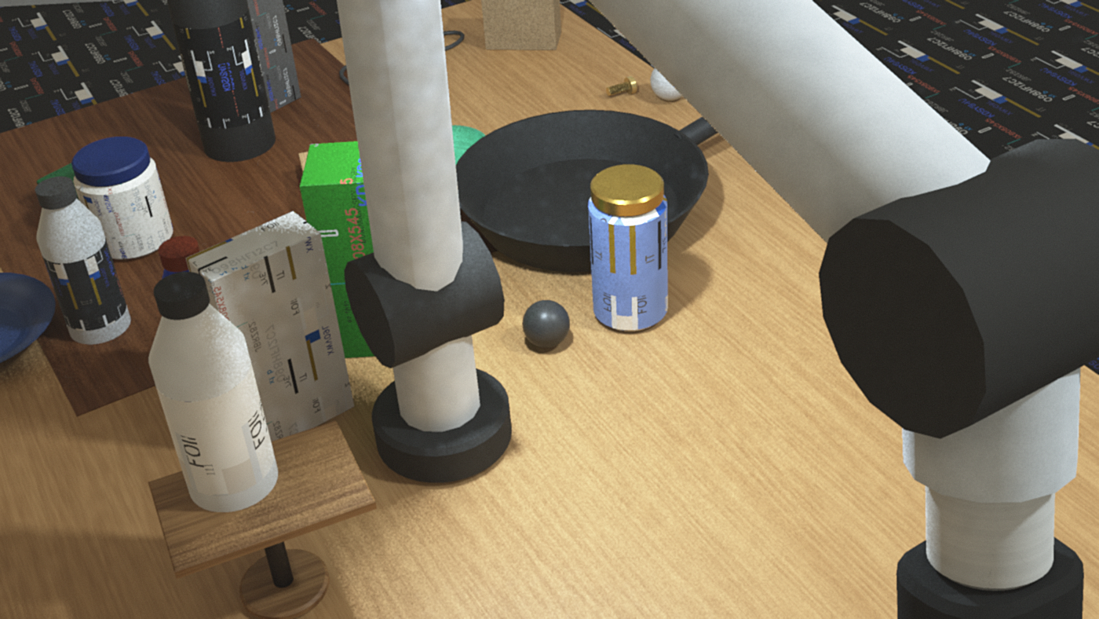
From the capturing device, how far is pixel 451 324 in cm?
92.5

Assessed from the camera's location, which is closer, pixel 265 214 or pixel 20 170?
pixel 265 214

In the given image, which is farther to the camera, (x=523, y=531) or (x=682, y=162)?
(x=682, y=162)

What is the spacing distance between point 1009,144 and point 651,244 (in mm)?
1951

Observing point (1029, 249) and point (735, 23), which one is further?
point (735, 23)

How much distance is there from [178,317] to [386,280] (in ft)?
0.552

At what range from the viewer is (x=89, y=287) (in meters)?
1.122

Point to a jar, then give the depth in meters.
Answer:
(629,247), 1.068 meters

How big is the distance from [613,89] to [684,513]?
618 mm

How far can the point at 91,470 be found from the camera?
3.378ft

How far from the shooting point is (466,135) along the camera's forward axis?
1.370 metres

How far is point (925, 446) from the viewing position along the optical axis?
47.6 cm

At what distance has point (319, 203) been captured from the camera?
1027 millimetres

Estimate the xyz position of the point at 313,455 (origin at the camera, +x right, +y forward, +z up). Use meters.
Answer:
(-0.157, 0.890, -0.097)

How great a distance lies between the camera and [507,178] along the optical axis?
1.321 metres

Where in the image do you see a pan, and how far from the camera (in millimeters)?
(556,174), 1324 millimeters

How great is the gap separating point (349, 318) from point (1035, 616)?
0.704 meters

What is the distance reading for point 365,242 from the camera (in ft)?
3.442

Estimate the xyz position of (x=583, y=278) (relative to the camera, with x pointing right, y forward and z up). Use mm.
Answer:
(30, 1191, 28)
